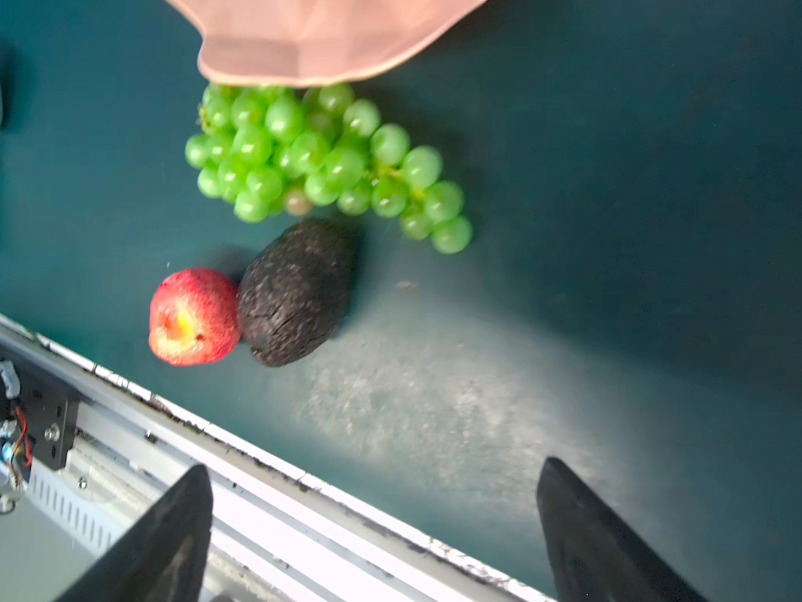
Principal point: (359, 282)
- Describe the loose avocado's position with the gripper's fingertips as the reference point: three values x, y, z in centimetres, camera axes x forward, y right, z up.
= (9.7, -3.2, 4.1)
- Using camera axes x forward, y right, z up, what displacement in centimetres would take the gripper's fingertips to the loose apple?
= (13.2, -9.8, 2.5)
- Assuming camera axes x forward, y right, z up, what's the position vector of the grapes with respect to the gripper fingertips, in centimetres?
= (9.1, -2.0, 10.1)
